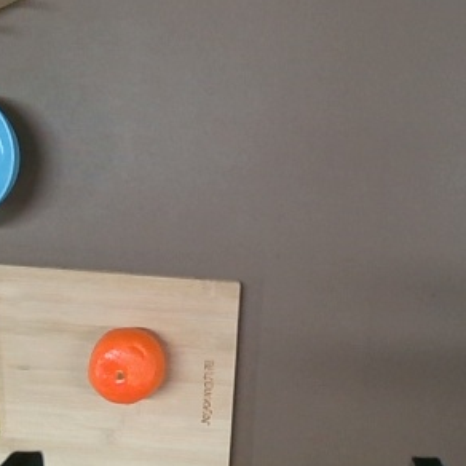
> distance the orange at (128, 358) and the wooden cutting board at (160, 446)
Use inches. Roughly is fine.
approximately 5 inches
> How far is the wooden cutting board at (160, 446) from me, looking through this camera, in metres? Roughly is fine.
approximately 0.66 metres
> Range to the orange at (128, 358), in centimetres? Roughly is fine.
approximately 59 centimetres
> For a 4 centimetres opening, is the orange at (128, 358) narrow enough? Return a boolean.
false
